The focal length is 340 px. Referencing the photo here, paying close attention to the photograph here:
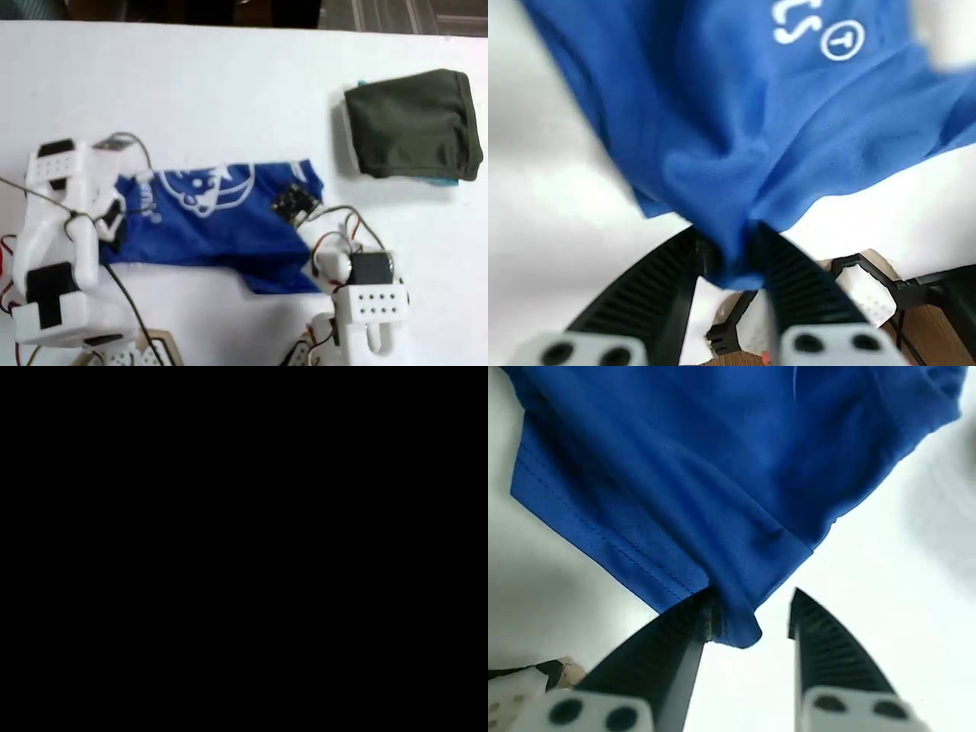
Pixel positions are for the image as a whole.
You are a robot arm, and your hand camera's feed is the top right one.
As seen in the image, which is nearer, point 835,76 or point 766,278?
point 766,278

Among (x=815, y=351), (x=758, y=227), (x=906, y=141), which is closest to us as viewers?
(x=815, y=351)

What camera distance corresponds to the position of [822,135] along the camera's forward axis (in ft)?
0.472

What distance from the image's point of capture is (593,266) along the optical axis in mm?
185

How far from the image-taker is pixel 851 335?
0.077 metres

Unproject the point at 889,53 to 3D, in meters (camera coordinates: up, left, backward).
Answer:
(0.049, -0.060, -0.131)

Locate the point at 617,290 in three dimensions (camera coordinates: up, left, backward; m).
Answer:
(-0.029, 0.031, -0.093)

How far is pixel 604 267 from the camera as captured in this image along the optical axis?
0.187 meters

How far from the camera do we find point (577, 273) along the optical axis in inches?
7.37

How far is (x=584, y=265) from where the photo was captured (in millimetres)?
185

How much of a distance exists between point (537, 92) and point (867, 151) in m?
0.136

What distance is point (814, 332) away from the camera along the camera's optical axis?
0.077 meters

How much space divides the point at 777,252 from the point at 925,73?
0.098 metres

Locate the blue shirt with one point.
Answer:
(739, 152)

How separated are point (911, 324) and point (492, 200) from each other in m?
0.316

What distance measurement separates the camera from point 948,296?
250mm

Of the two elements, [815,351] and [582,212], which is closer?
[815,351]

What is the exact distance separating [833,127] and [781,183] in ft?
0.105
